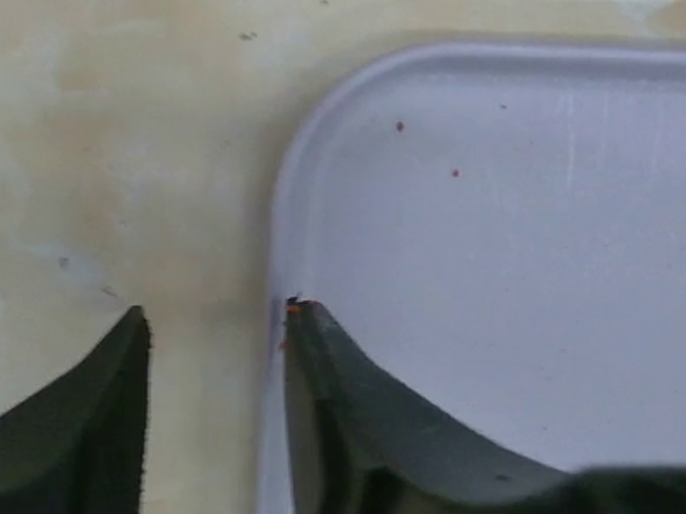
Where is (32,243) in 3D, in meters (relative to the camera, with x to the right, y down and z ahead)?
(-0.072, -0.003, 0.166)

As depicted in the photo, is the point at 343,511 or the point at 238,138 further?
the point at 238,138

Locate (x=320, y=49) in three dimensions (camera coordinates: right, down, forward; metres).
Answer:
(-0.005, -0.044, 0.159)

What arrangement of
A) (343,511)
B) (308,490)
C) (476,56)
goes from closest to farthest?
(343,511), (308,490), (476,56)

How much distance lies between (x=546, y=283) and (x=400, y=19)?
6.5 cm

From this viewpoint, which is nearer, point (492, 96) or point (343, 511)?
point (343, 511)

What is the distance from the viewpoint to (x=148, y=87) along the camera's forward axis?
0.159 meters

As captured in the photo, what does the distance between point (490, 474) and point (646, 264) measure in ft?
0.353

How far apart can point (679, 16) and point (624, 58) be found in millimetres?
16

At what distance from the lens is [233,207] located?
0.547 ft

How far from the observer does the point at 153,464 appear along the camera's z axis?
0.595ft

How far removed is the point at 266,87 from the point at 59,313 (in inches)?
2.82

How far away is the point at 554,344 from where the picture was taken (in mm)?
175

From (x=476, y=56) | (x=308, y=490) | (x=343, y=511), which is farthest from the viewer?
(x=476, y=56)

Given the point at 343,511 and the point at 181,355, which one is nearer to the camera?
the point at 343,511

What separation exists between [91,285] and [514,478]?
0.120 metres

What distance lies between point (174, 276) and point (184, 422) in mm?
36

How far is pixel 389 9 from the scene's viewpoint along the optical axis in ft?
0.519

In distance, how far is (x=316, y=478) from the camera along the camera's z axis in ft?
0.397

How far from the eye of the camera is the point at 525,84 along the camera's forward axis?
0.160 meters

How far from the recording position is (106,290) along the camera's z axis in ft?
0.558

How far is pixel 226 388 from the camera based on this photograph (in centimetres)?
17.7

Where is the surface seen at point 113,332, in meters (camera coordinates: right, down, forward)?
(-0.039, 0.013, 0.125)
